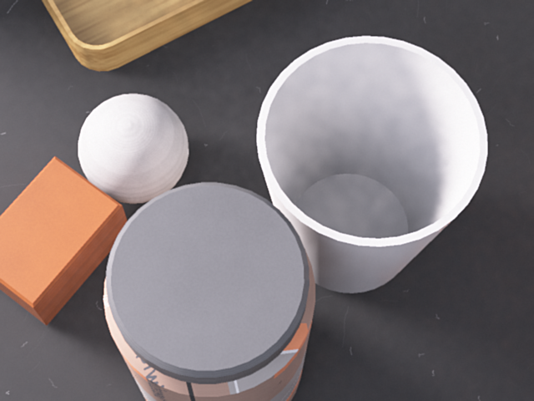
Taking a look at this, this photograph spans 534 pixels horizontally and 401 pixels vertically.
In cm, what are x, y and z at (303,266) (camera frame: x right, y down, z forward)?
(1.3, 2.3, 36.3)

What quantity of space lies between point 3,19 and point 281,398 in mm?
260

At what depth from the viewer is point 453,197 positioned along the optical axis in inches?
16.84

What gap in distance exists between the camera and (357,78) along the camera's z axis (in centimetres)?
44.6

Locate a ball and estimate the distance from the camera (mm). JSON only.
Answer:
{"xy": [133, 148], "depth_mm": 470}

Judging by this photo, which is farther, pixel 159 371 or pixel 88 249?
pixel 88 249

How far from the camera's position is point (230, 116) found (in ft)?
1.746

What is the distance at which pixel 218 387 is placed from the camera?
36.4 cm

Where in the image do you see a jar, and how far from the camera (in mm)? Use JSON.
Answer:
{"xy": [210, 296], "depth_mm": 359}

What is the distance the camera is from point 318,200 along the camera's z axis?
1.678 feet

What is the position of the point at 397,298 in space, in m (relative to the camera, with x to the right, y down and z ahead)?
(0.063, 0.047, 0.498)

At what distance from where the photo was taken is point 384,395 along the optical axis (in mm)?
481

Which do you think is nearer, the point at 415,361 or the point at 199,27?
the point at 415,361

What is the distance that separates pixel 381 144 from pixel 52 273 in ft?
0.534

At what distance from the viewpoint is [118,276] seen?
1.184 feet

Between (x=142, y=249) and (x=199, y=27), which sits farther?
(x=199, y=27)

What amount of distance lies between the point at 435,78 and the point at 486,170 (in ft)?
0.362

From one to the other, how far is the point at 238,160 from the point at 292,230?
16.0 cm

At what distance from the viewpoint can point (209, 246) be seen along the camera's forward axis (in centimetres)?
36.5
